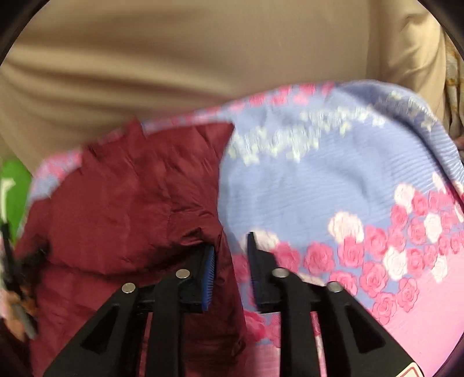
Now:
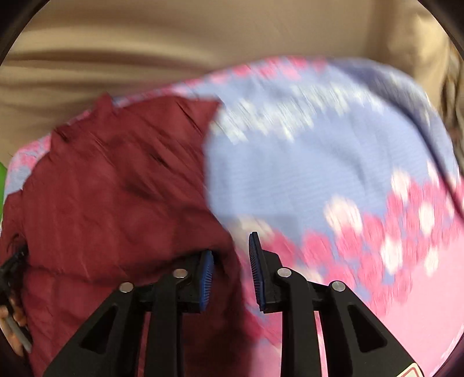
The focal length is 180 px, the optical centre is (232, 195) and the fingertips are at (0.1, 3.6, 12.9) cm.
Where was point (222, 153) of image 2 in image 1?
[237, 174]
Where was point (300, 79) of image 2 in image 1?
[308, 104]
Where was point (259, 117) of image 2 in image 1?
[270, 141]
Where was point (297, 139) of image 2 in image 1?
[303, 158]
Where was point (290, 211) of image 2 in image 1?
[295, 223]
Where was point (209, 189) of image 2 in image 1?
[225, 205]
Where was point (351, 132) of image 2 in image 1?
[354, 150]
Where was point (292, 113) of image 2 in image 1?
[299, 136]
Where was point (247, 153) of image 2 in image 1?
[259, 173]
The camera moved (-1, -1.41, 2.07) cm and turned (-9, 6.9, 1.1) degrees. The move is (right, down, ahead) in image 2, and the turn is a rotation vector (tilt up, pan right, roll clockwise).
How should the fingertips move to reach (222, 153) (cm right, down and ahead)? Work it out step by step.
In image 1: (237, 174)
Lens distortion: small
Without the rotation = (237, 174) rotated by (9, -6.9, -1.1) degrees = (214, 144)
Parallax in y = 144 - 153 = -9 px, too small to triangulate
Estimated depth ≈ 18.3 cm
Right of the camera = (x - centre x) * depth / focal length = (222 - 232) * 18.3 / 180 = -1.0 cm
Down from the camera = (y - centre y) * depth / focal length = (153 - 195) * 18.3 / 180 = -4.3 cm
From the fingertips = (right, down, depth) - fingertips = (-1.0, -4.3, 18.3) - (0.1, 3.6, 12.9) = (-1.1, -7.9, 5.4) cm
Would the fingertips close on that exact spot? no
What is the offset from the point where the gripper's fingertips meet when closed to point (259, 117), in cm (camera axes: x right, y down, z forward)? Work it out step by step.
In image 1: (270, 141)
Lens distortion: small
Without the rotation = (270, 141) rotated by (9, -6.9, -1.1) degrees = (248, 109)
Parallax in x = 248 - 259 = -11 px
Pixels from centre = 248 - 232 = 16 px
Depth = (focal length * move right - pixels from centre * move ahead) / parallax = (180 * (-1) - 16 * 2.07) / (-11) = (-180 - 33.12) / (-11) = -213.12 / (-11) = 19.4 cm
Right of the camera ≈ 3.1 cm
Down from the camera ≈ -9.2 cm
From the fingertips = (right, down, depth) - fingertips = (3.1, -9.2, 19.4) - (0.1, 3.6, 12.9) = (3.0, -12.8, 6.5) cm
Would the fingertips close on that exact spot? no
